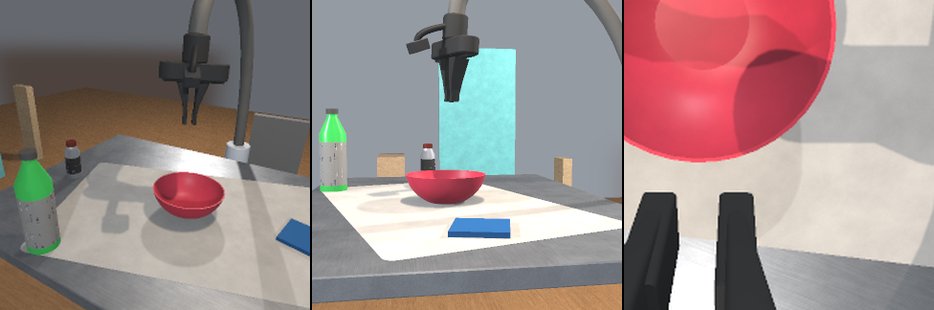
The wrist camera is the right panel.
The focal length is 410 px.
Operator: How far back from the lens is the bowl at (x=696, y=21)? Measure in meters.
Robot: 0.300 meters
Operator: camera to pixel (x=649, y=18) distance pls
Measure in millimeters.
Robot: 294 millimeters
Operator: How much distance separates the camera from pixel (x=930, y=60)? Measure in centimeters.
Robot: 34.2 centimeters
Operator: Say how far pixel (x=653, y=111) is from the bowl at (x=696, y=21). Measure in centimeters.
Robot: 7.5 centimeters
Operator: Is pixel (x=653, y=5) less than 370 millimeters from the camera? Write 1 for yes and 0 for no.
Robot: 1
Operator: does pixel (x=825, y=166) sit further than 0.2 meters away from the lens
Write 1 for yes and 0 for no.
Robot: 1
